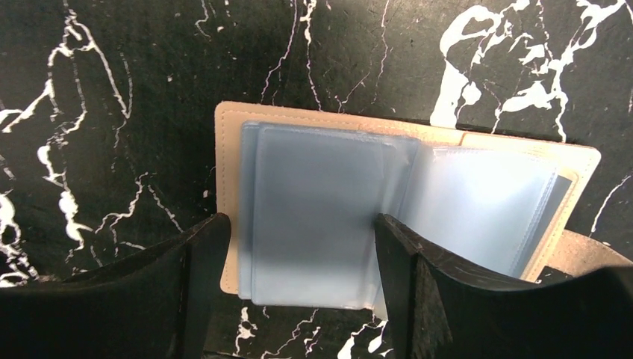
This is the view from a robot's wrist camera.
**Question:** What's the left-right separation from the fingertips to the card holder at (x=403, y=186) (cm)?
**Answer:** 4.7 centimeters to the right

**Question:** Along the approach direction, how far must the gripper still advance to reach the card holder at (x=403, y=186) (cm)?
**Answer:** about 0.8 centimeters

